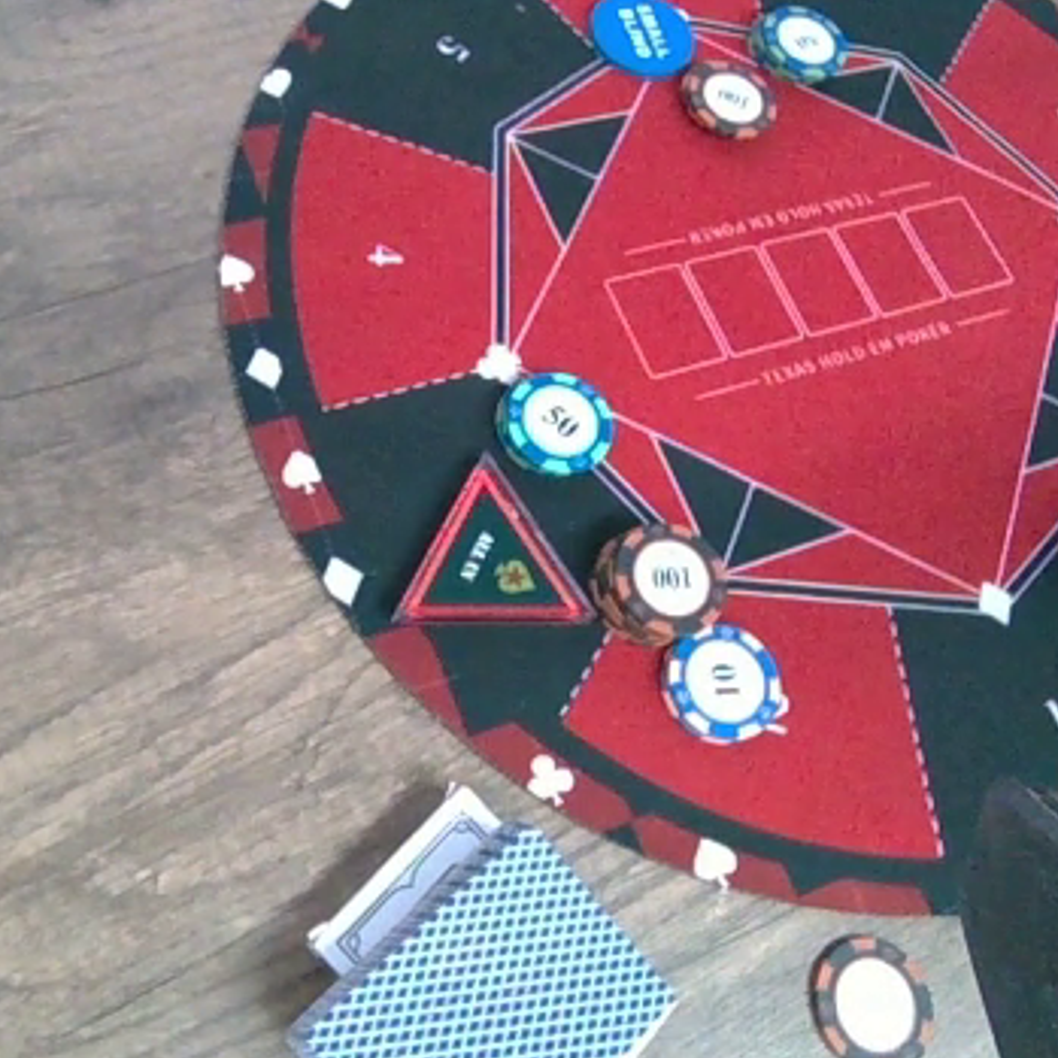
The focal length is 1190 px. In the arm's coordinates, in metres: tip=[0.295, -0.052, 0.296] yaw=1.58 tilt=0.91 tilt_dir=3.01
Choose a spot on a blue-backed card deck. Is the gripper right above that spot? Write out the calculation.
Blue-backed card deck: pixel (504, 1011)
Where the gripper would land: (258, 979)
Error right in the picture ≈ 0.066 m
Error up in the picture ≈ -0.010 m
Picture right, in the arm's axes = (cos(yaw), sin(yaw)) = (cos(1.58), sin(1.58)) = (-0.009, 1.000)
Picture up, in the arm's axes = (-sin(yaw), cos(yaw)) = (-1.000, -0.009)
Move = error right × picture right + error up × picture up = 0.066 × (-0.009, 1.000) + (-0.010) × (-1.000, -0.009) = (0.009, 0.066) m
Target = tip + move = (0.295, -0.052) + (0.009, 0.066) = (0.304, 0.014) m
Length of the move = √(0.009² + 0.066²) = 0.067 m
Lined up (within 0.02 m)? 0.067 ≥ 0.02, so no
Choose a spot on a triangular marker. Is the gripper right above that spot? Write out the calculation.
Triangular marker: pixel (492, 571)
Where the gripper would land: (258, 979)
Error right in the picture ≈ 0.074 m
Error up in the picture ≈ 0.128 m
Picture right, in the arm's axes = (cos(yaw), sin(yaw)) = (cos(1.58), sin(1.58)) = (-0.009, 1.000)
Picture up, in the arm's axes = (-sin(yaw), cos(yaw)) = (-1.000, -0.009)
Move = error right × picture right + error up × picture up = 0.074 × (-0.009, 1.000) + 0.128 × (-1.000, -0.009) = (-0.129, 0.073) m
Target = tip + move = (0.295, -0.052) + (-0.129, 0.073) = (0.166, 0.021) m
Length of the move = √((-0.129)² + 0.073²) = 0.148 m
Lined up (within 0.02 m)? 0.148 ≥ 0.02, so no
